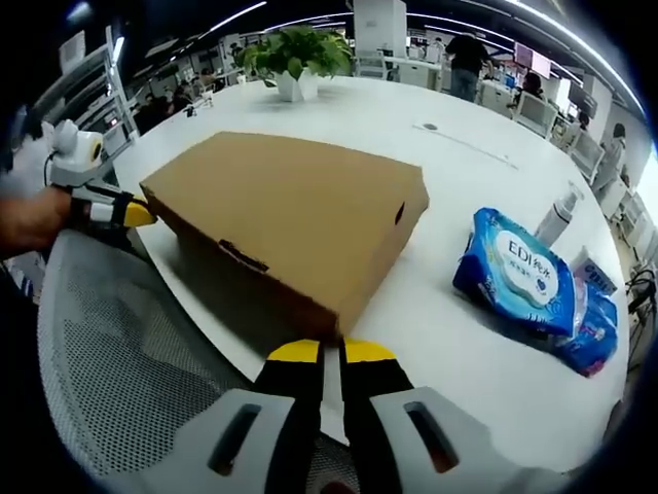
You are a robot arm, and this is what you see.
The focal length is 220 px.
[request] The spot at pixel <302, 277> is less than 6cm from camera, true?
[reply] No
[request] The spot at pixel <373, 202> is less than 20cm from camera, true?
[reply] Yes
[request] The spot at pixel <309, 238> is less than 20cm from camera, true?
[reply] Yes
